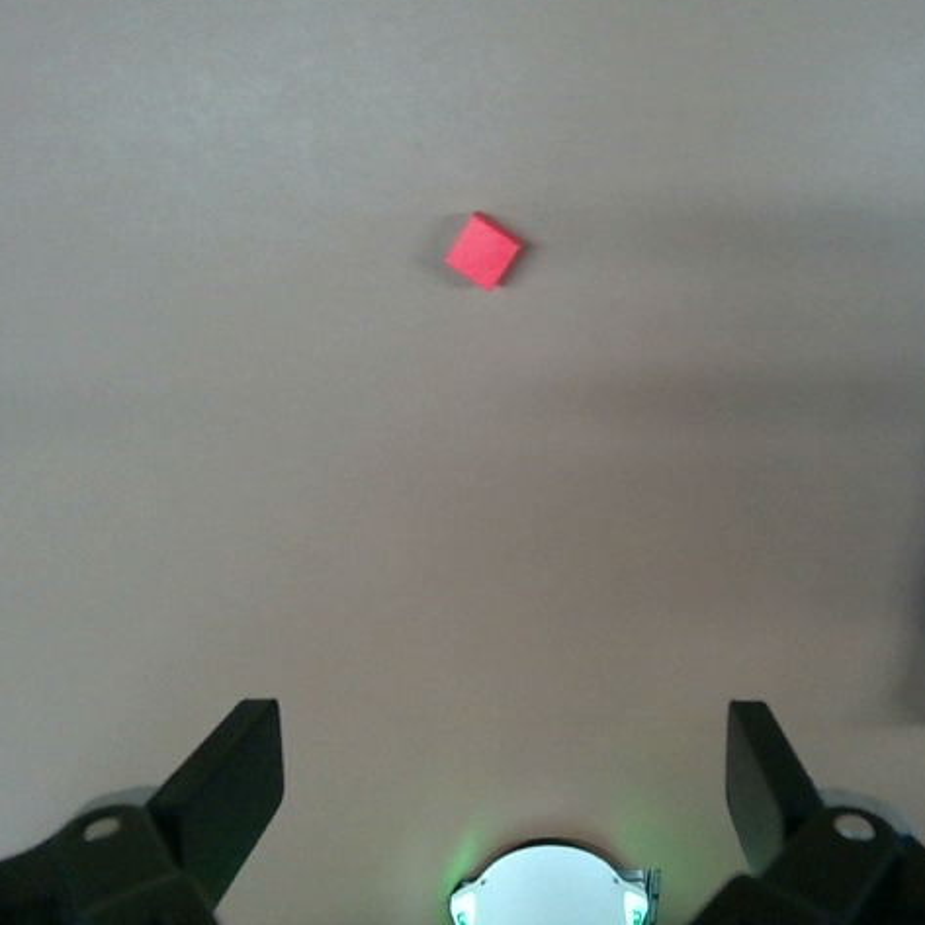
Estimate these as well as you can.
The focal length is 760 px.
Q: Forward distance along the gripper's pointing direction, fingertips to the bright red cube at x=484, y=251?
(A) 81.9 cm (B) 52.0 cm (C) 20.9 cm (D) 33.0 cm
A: (D) 33.0 cm
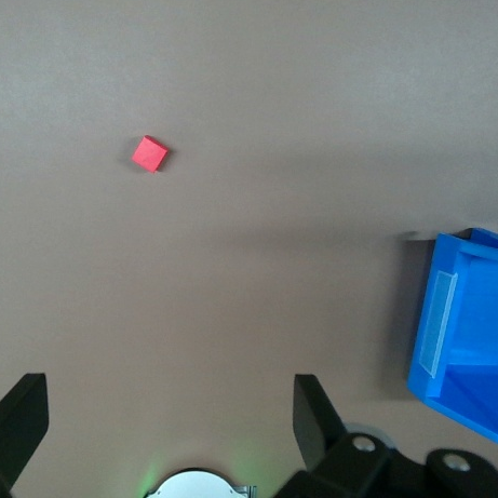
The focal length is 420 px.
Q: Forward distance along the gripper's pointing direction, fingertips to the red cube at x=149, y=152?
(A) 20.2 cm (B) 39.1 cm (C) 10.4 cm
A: (B) 39.1 cm
